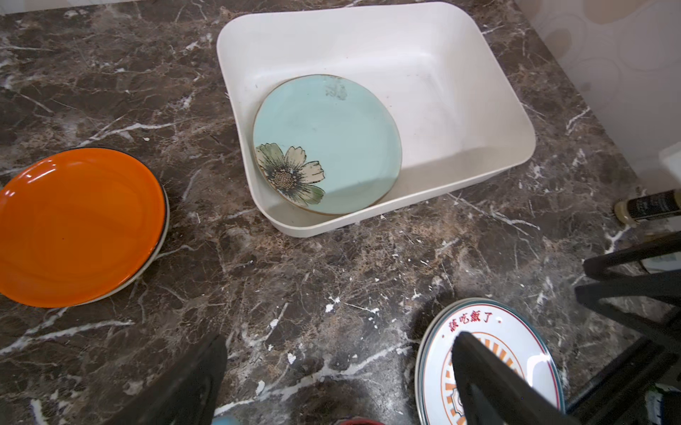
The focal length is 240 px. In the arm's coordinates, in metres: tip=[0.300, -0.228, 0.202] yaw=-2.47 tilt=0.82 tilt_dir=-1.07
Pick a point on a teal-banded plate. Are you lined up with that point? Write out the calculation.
Teal-banded plate: at (327, 145)
Spot straight below the gripper: (305, 318)
Gap right in the image ≈ 0.021 m
Gap up in the image ≈ 0.202 m
Image right, in the arm's axes = (cos(yaw), sin(yaw)) = (cos(-2.47), sin(-2.47)) = (-0.783, -0.622)
Image up, in the arm's axes = (-sin(yaw), cos(yaw)) = (0.622, -0.783)
Move = gap right · image right + gap up · image up = 0.021 · (-0.783, -0.622) + 0.202 · (0.622, -0.783) = (0.109, -0.171) m
Target = tip + move = (0.300, -0.228) + (0.109, -0.171) = (0.409, -0.399) m
Distance to move = √(0.109² + (-0.171)²) = 0.203 m
Lined up (within 0.02 m)? 0.203 ≥ 0.02, so no
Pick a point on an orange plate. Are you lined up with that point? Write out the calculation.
Orange plate: at (83, 205)
Spot straight below the gripper: (305, 318)
Gap right in the image ≈ -0.238 m
Gap up in the image ≈ 0.109 m
Image right, in the arm's axes = (cos(yaw), sin(yaw)) = (cos(-2.47), sin(-2.47)) = (-0.783, -0.622)
Image up, in the arm's axes = (-sin(yaw), cos(yaw)) = (0.622, -0.783)
Move = gap right · image right + gap up · image up = -0.238 · (-0.783, -0.622) + 0.109 · (0.622, -0.783) = (0.254, 0.063) m
Target = tip + move = (0.300, -0.228) + (0.254, 0.063) = (0.554, -0.165) m
Distance to move = √(0.254² + 0.063²) = 0.262 m
Lined up (within 0.02 m)? 0.262 ≥ 0.02, so no
